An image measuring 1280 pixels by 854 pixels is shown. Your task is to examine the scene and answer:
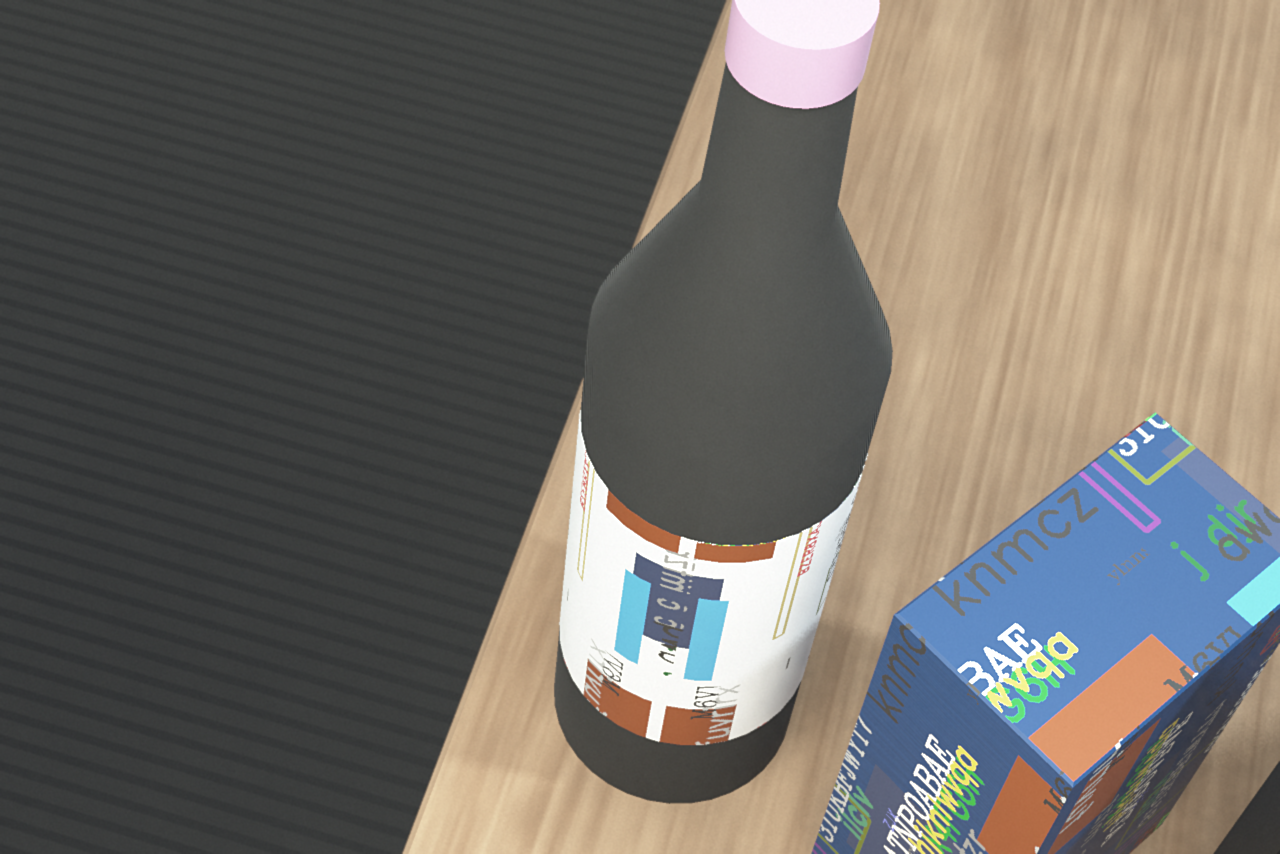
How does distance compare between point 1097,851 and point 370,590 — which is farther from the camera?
point 370,590

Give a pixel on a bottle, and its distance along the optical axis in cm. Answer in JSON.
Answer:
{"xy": [724, 428], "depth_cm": 50.7}

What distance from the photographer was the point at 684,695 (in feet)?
1.990

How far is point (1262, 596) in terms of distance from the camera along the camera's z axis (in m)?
0.536

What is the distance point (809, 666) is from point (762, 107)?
287 millimetres

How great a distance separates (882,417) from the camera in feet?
2.478

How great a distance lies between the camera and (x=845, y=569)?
71.8 centimetres

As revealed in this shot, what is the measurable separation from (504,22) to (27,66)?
40.7 cm

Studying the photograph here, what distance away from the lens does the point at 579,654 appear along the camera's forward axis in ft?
2.051

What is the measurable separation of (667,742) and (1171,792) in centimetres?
14.9

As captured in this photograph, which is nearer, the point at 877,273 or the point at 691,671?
the point at 691,671

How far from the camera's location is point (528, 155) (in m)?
1.798

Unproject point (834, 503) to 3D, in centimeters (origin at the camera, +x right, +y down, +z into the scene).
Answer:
(4.9, 1.9, 54.6)

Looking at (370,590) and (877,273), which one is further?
(370,590)

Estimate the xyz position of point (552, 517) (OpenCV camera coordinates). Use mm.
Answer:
(-29, 30, 721)

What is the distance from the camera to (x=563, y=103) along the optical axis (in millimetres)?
1836

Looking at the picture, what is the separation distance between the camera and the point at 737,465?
1.681 feet

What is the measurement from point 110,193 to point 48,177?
0.053m
